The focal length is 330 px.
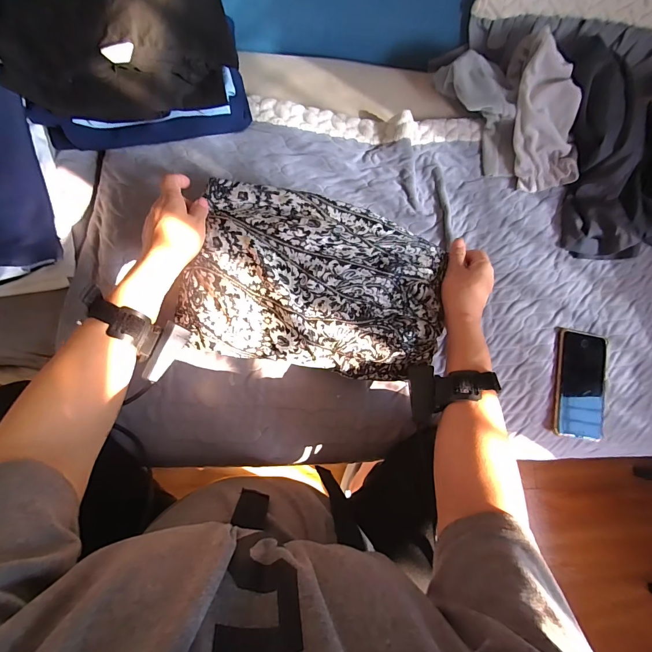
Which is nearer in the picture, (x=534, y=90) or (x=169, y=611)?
(x=169, y=611)

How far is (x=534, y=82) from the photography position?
513 millimetres

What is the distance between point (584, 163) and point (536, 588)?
61.1 cm

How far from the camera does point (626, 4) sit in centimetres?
51.7

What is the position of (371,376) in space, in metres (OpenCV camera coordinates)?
(0.062, 0.068, 0.447)

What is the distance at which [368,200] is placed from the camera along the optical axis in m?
0.531

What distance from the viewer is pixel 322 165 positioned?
525 mm

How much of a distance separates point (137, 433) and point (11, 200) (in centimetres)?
31.5

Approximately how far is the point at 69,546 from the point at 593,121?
0.805 meters

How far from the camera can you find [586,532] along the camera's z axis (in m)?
1.018

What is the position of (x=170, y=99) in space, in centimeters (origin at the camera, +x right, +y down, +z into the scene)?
(-20.2, -29.6, 43.5)

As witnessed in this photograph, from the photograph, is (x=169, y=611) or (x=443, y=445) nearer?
(x=169, y=611)

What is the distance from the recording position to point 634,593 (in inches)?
38.02

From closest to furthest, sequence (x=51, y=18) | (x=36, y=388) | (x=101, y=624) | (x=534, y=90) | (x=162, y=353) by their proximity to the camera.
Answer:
(x=101, y=624), (x=36, y=388), (x=162, y=353), (x=51, y=18), (x=534, y=90)

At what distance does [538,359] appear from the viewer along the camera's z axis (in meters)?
0.528

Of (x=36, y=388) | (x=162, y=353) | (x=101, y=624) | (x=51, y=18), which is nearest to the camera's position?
(x=101, y=624)

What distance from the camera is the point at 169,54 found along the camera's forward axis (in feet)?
1.384

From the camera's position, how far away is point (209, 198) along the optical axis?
1.495ft

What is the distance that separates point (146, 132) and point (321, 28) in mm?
345

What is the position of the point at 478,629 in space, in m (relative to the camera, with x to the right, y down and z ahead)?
(0.104, 0.207, 0.228)

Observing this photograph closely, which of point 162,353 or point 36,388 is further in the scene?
point 162,353

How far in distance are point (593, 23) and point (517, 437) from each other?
680mm

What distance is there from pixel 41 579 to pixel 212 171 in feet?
1.602
